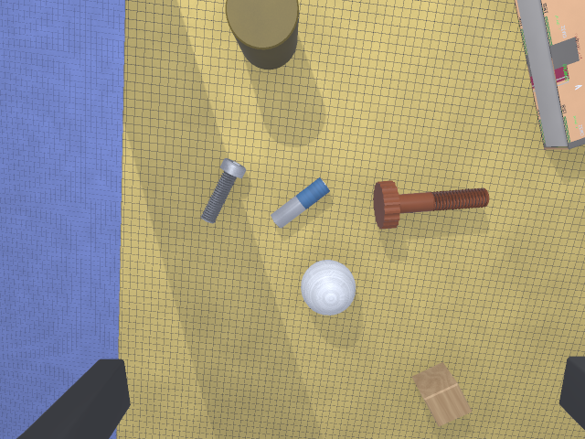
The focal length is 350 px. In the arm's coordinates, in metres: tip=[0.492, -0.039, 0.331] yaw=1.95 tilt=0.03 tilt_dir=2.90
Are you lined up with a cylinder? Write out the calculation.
Cylinder: pixel (264, 30)
Where the gripper would land: (304, 205)
Gap right in the picture ~ -0.030 m
Gap up in the picture ~ 0.148 m
Picture right, in the arm's axes = (cos(yaw), sin(yaw)) = (cos(1.95), sin(1.95)) = (-0.370, 0.929)
Picture up, in the arm's axes = (-sin(yaw), cos(yaw)) = (-0.929, -0.370)
Move = gap right * picture right + gap up * picture up = -0.030 * (-0.370, 0.929) + 0.148 * (-0.929, -0.370) = (-0.126, -0.083) m
New position = tip + move = (0.492, -0.039) + (-0.126, -0.083) = (0.366, -0.122) m
Length of the move = sqrt((-0.126)**2 + (-0.083)**2) = 0.151 m
Lined up (within 0.02 m)? 0.151 >= 0.02, so no
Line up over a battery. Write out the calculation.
Battery: pixel (300, 203)
Where the gripper would land: (304, 205)
Gap right in the picture ~ -0.005 m
Gap up in the picture ~ 0.002 m
Picture right, in the arm's axes = (cos(yaw), sin(yaw)) = (cos(1.95), sin(1.95)) = (-0.370, 0.929)
Picture up, in the arm's axes = (-sin(yaw), cos(yaw)) = (-0.929, -0.370)
Move = gap right * picture right + gap up * picture up = -0.005 * (-0.370, 0.929) + 0.002 * (-0.929, -0.370) = (0.000, -0.005) m
New position = tip + move = (0.492, -0.039) + (0.000, -0.005) = (0.492, -0.044) m
Length of the move = sqrt(0.000**2 + (-0.005)**2) = 0.005 m
Lined up before the move (within 0.02 m)? 0.005 < 0.02, so yes
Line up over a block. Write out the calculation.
Block: pixel (441, 394)
Where the gripper would land: (304, 205)
Gap right in the picture ~ 0.144 m
Gap up in the picture ~ -0.206 m
Picture right, in the arm's axes = (cos(yaw), sin(yaw)) = (cos(1.95), sin(1.95)) = (-0.370, 0.929)
Picture up, in the arm's axes = (-sin(yaw), cos(yaw)) = (-0.929, -0.370)
Move = gap right * picture right + gap up * picture up = 0.144 * (-0.370, 0.929) + (-0.206) * (-0.929, -0.370) = (0.138, 0.210) m
New position = tip + move = (0.492, -0.039) + (0.138, 0.210) = (0.630, 0.171) m
Length of the move = sqrt(0.138**2 + 0.210**2) = 0.251 m
Lined up before the move (within 0.02 m)? 0.251 >= 0.02, so no
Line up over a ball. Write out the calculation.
Ball: pixel (328, 287)
Where the gripper would land: (304, 205)
Gap right in the picture ~ 0.021 m
Gap up in the picture ~ -0.075 m
Picture right, in the arm's axes = (cos(yaw), sin(yaw)) = (cos(1.95), sin(1.95)) = (-0.370, 0.929)
Picture up, in the arm's axes = (-sin(yaw), cos(yaw)) = (-0.929, -0.370)
Move = gap right * picture right + gap up * picture up = 0.021 * (-0.370, 0.929) + (-0.075) * (-0.929, -0.370) = (0.062, 0.047) m
New position = tip + move = (0.492, -0.039) + (0.062, 0.047) = (0.554, 0.008) m
Length of the move = sqrt(0.062**2 + 0.047**2) = 0.078 m
Lined up before the move (within 0.02 m)? 0.078 >= 0.02, so no
